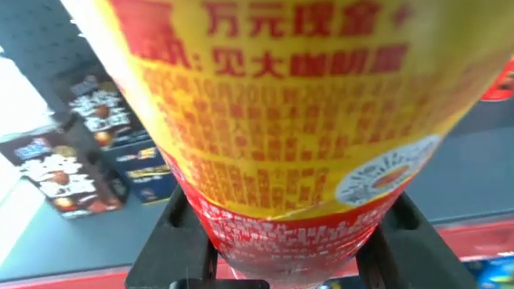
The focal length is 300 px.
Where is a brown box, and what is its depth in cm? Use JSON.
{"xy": [53, 151], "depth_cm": 34.6}
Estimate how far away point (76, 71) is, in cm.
43.9
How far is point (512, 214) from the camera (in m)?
0.308
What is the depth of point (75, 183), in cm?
38.1
